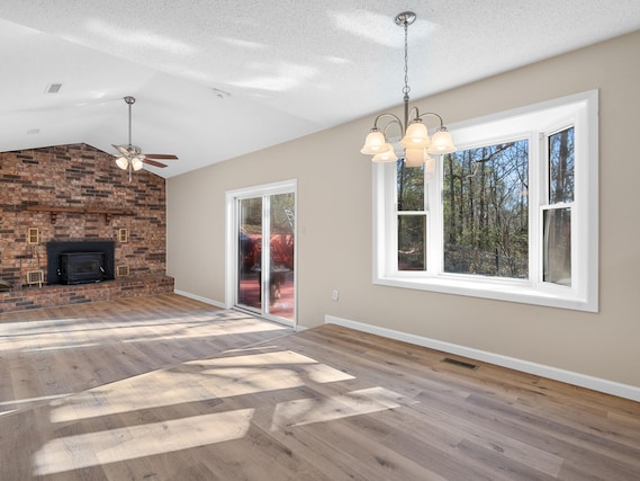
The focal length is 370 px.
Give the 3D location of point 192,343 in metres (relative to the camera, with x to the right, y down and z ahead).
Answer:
(-1.53, 1.23, 4.33)

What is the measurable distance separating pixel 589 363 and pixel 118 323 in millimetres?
5420

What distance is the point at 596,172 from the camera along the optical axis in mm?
2575

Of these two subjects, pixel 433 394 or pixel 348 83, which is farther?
pixel 348 83

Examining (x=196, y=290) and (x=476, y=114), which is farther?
(x=196, y=290)

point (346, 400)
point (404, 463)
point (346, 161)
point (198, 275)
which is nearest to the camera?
point (404, 463)

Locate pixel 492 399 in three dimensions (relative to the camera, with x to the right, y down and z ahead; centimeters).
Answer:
(114, 106, 249)

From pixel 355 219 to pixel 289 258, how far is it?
153 cm

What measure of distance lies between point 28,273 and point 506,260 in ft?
25.0

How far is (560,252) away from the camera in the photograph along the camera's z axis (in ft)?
10.0

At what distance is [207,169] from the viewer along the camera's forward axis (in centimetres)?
674

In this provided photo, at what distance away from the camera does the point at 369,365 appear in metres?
3.06

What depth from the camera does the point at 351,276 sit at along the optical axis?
420 cm

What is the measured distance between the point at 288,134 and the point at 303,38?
7.84 feet

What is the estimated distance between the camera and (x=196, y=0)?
201 centimetres

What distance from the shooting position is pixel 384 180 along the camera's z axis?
3964 millimetres

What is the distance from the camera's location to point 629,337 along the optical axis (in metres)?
2.49

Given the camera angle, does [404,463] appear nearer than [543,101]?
Yes

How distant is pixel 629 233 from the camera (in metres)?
2.47

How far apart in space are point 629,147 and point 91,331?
19.1ft

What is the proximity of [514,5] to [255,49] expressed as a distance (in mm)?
1624

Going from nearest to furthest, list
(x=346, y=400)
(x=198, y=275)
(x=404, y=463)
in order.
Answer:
1. (x=404, y=463)
2. (x=346, y=400)
3. (x=198, y=275)

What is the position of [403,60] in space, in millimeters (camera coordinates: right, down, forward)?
(612, -1331, 2731)
